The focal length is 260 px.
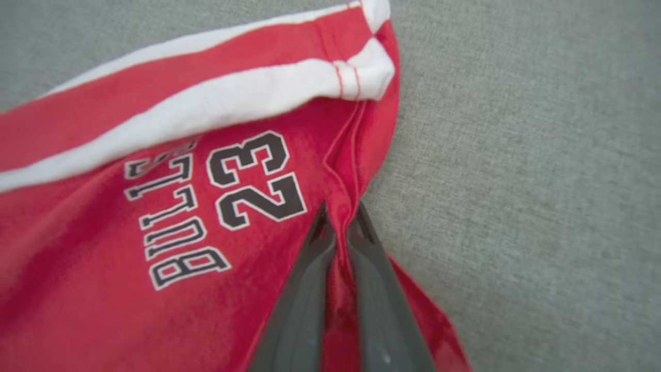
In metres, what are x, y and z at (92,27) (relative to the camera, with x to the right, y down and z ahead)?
(-0.130, -0.086, 0.131)

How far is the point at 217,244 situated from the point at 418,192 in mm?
75

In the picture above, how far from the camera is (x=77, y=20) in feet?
0.44

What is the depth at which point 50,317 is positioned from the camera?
0.09 metres

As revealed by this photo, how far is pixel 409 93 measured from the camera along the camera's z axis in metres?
0.11

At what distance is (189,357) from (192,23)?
0.482 ft

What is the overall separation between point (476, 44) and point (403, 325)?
0.389 ft

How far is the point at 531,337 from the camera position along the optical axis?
0.271 ft

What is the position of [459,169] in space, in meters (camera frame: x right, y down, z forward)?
(0.049, -0.006, 0.097)

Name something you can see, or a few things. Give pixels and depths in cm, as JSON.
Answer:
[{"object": "garment", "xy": [155, 155], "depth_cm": 9.3}]

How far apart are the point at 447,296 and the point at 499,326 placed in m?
0.02

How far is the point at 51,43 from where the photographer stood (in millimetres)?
132

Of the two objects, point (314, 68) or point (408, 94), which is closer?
point (314, 68)

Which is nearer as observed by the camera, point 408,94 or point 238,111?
point 238,111

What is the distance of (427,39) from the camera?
113mm

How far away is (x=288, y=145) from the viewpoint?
0.324 feet

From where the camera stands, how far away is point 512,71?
106 mm
